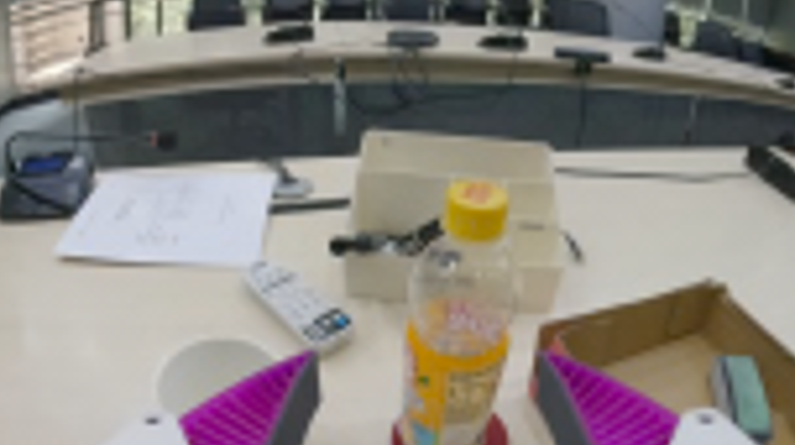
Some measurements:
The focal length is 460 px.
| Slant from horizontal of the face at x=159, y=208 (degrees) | 3 deg |
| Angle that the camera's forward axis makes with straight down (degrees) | 59 deg |
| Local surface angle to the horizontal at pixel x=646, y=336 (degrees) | 83 deg |
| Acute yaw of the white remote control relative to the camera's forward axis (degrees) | 46 deg |
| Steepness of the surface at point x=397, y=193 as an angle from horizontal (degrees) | 83 deg |
